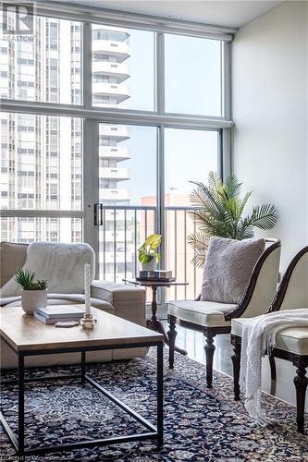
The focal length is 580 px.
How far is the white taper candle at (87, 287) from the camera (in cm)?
294.7
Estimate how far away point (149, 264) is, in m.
4.66
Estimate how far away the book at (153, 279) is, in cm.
451.6
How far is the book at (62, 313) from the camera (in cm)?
300.4
